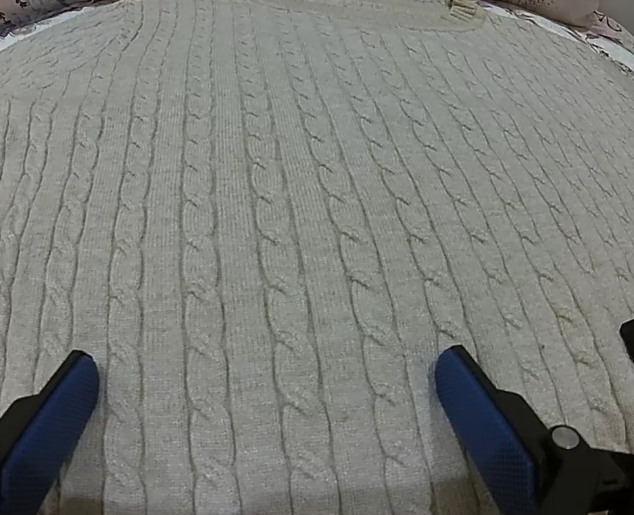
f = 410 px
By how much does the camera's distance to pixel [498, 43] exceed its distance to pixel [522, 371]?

0.16 m.

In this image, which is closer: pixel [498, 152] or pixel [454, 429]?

Pixel [454, 429].

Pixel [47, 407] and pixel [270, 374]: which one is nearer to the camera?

Pixel [47, 407].

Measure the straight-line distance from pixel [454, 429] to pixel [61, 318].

0.12 m.

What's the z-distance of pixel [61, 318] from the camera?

0.11 m.

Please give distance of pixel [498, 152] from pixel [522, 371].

0.11 m.

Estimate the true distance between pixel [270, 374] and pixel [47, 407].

0.06 m.

